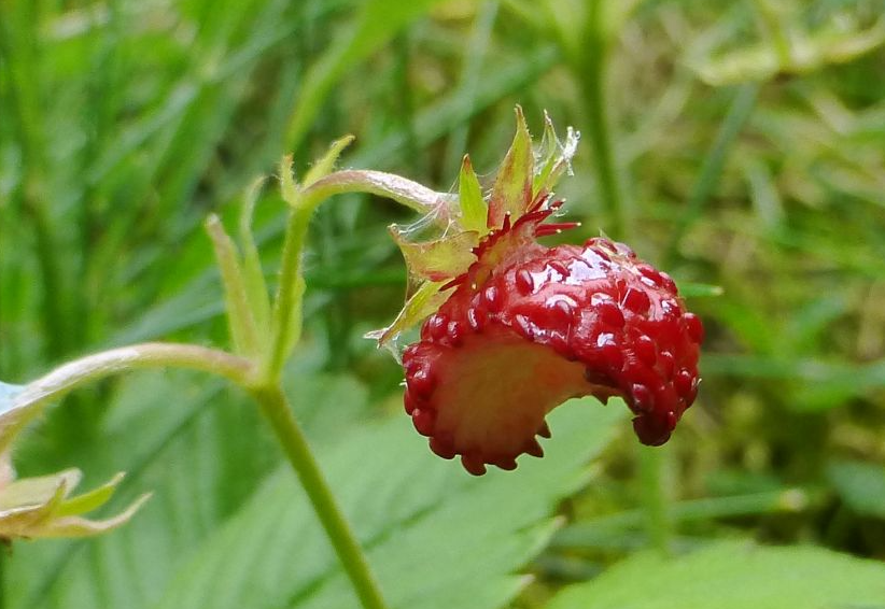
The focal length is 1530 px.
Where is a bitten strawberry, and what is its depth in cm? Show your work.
Position in the image: (535, 322)
Opposite edges: (396, 235), (684, 409)
Size in the image = sqrt((684 - 396)^2 + (409 - 235)^2) = 336 px
Real size ≈ 1.3 cm
Depth = focal length * real size / size in the image = 1530 * 1.3 / 336 = 5.9 cm
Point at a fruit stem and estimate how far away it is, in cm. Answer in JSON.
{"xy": [288, 296], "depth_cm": 6.6}
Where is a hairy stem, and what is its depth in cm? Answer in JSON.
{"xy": [132, 362], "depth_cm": 6.6}
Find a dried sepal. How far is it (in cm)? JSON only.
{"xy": [514, 178], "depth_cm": 6.1}
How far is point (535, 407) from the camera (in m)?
0.061
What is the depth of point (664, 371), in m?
0.058
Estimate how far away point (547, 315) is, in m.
0.057
